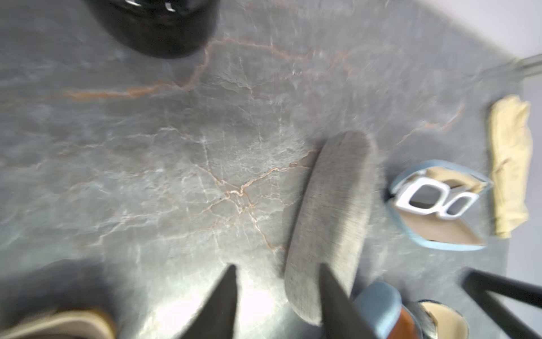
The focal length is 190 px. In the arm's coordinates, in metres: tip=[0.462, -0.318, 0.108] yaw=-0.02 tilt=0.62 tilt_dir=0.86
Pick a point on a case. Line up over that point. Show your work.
Case: at (331, 219)
Going straight down, the gripper lands at: (233, 226)
Gap right in the image ≈ 0.070 m
Gap up in the image ≈ 0.009 m
Image right, in the arm's axes = (cos(yaw), sin(yaw)) = (cos(-0.02), sin(-0.02)) = (1.000, -0.020)
Image up, in the arm's axes = (-sin(yaw), cos(yaw)) = (0.020, 1.000)
Move = gap right × image right + gap up × image up = 0.070 × (1.000, -0.020) + 0.009 × (0.020, 1.000) = (0.070, 0.008) m
New position = tip + move = (0.462, -0.318) + (0.070, 0.008) = (0.532, -0.310) m
Length of the move = √(0.070² + 0.008²) = 0.070 m
Lined up already (within 0.02 m)? 0.070 ≥ 0.02, so no
